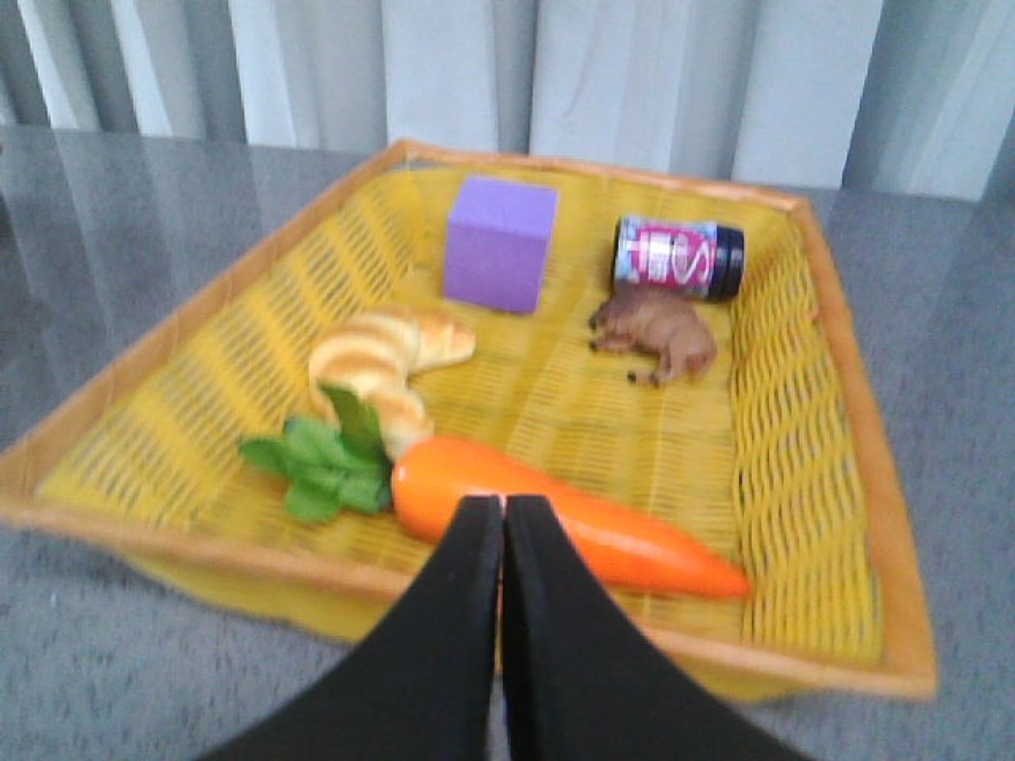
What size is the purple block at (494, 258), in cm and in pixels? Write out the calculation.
Actual span ~ 8.0 cm
Opposite edges: (486, 305), (508, 180)
Apparent span = sqrt((508 - 486)**2 + (305 - 180)**2) = 127 px
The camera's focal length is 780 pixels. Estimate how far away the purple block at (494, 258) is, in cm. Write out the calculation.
Distance from the camera = focal length * actual span / apparent span = 780 * 8.0 / 127 = 49.1 cm
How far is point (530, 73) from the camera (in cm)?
68.7
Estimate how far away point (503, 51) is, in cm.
67.2
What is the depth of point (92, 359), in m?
0.44
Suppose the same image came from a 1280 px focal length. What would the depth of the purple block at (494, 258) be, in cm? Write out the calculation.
Distance from the camera = focal length * actual span / apparent span = 1280 * 8.0 / 127 = 80.6 cm
